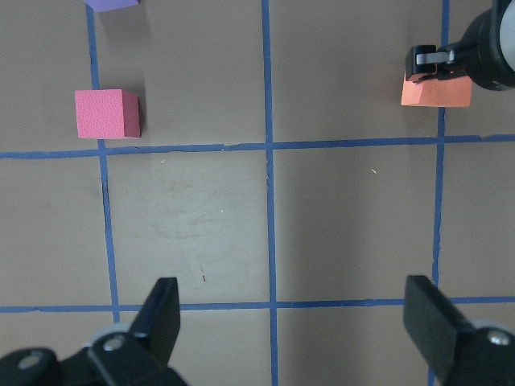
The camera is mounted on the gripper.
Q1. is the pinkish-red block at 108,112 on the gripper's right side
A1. No

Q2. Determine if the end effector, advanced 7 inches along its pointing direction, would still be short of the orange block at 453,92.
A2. Yes

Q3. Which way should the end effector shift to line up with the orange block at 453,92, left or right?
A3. right

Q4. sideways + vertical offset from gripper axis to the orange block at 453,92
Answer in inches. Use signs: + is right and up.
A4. [8.2, 3.7]

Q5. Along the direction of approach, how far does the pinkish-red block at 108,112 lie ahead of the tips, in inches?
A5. 12.9

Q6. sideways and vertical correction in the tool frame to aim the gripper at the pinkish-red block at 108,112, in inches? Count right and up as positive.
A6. [-8.4, 2.8]

